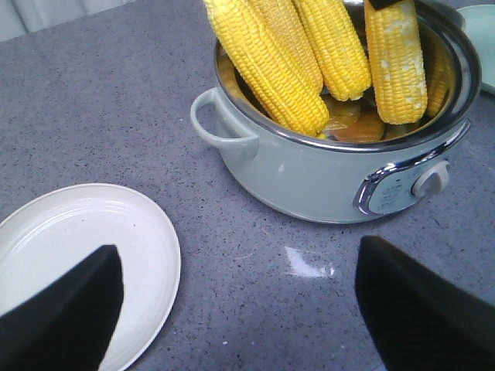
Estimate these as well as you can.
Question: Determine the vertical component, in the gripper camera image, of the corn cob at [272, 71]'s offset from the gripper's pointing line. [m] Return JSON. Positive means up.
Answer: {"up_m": 0.025}

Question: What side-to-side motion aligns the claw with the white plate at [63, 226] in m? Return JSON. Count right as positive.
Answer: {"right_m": -0.179}

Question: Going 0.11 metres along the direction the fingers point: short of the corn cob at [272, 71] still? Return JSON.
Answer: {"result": true}

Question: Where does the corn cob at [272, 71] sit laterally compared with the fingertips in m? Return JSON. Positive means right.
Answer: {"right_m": 0.034}

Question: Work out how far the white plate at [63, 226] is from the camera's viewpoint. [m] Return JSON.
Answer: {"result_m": 0.398}

